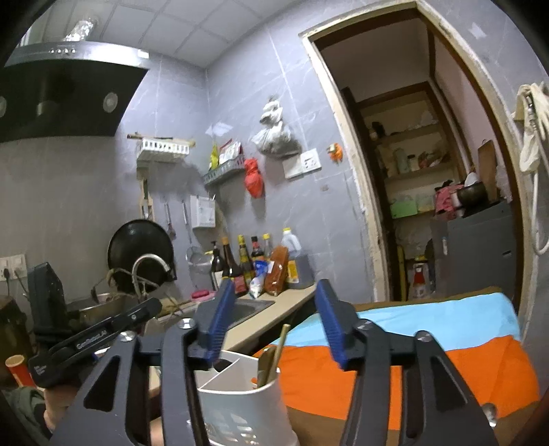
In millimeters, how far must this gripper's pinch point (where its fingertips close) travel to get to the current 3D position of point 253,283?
745

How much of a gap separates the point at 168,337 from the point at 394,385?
0.301 metres

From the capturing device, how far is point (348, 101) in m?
1.425

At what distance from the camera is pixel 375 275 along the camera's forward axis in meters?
0.732

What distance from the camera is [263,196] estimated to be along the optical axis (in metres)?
0.996

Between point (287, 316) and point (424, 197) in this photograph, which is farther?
point (424, 197)

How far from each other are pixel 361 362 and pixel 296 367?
0.313 m

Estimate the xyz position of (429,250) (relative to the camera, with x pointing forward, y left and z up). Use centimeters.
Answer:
(129.7, -121.3, -16.7)

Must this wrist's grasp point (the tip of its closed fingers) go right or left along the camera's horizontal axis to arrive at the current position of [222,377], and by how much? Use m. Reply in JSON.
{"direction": "left", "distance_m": 0.053}

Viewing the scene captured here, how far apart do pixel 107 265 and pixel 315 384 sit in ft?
2.690

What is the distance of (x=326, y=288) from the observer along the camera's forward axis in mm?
110

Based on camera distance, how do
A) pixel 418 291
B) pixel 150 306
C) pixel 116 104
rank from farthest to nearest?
1. pixel 418 291
2. pixel 116 104
3. pixel 150 306

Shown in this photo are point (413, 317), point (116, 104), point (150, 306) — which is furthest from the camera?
point (116, 104)

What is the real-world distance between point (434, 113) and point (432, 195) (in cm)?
81.1

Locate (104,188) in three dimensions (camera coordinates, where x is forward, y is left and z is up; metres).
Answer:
(0.669, 0.709, 0.172)

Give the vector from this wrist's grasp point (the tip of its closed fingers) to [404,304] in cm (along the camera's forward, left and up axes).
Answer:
(25.7, -29.6, -13.2)

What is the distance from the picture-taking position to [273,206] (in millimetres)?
968

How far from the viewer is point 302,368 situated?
0.299 metres

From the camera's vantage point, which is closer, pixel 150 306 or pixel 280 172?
pixel 150 306

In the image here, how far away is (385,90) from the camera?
1.513m

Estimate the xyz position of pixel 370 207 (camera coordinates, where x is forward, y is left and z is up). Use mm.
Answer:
(727, -364, 81)

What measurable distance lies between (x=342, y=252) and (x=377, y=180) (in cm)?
92.9

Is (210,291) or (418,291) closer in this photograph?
(210,291)

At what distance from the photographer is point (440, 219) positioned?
985 millimetres

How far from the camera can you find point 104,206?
26.07 inches

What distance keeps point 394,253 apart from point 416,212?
1.619 feet

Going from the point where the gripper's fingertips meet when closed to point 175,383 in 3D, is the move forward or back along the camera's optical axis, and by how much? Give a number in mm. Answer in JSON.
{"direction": "back", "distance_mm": 84}
